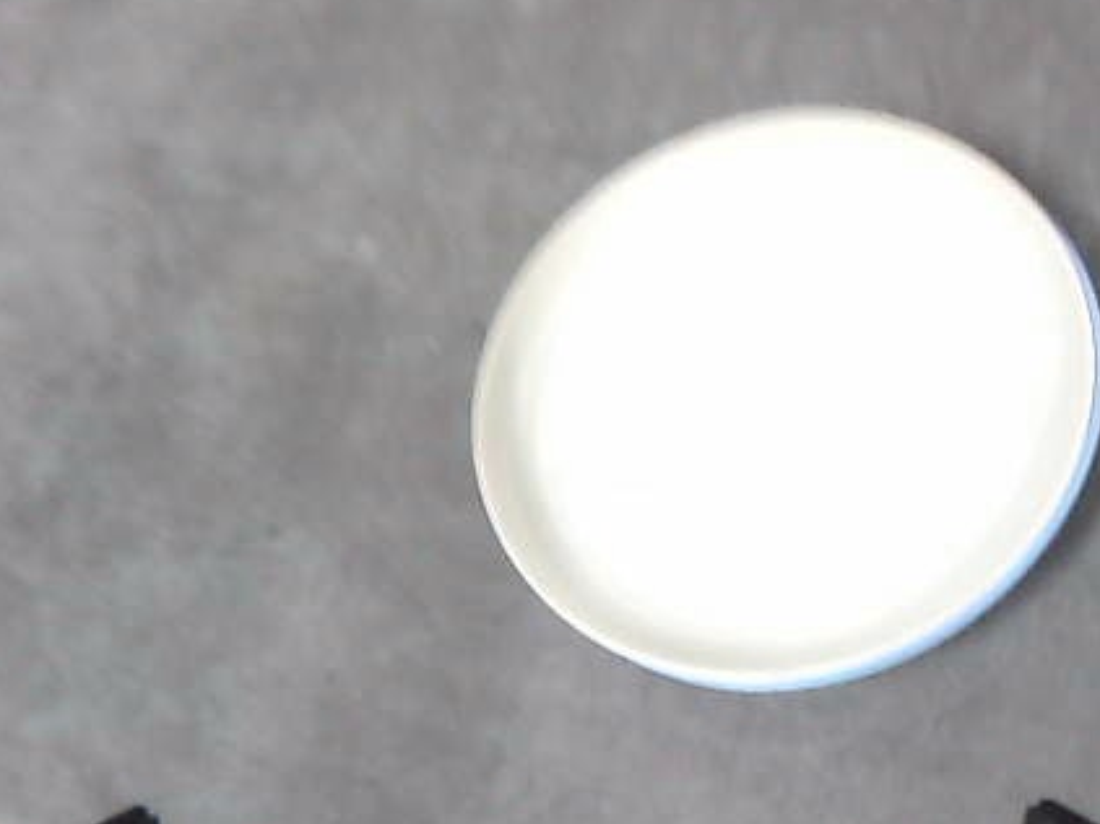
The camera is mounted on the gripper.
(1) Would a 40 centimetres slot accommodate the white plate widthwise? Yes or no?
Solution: yes
